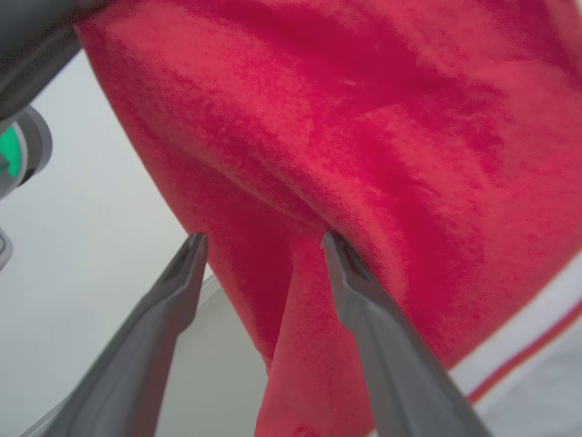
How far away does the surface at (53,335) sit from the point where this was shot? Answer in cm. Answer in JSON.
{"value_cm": 47.6}
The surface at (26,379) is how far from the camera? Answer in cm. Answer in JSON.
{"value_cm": 44.8}
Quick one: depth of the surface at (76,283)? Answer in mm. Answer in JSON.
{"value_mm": 491}
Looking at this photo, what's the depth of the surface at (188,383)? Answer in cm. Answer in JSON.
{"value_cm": 68.8}
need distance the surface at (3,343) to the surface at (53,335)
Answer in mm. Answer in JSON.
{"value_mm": 74}
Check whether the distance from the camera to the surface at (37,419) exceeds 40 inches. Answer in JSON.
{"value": false}
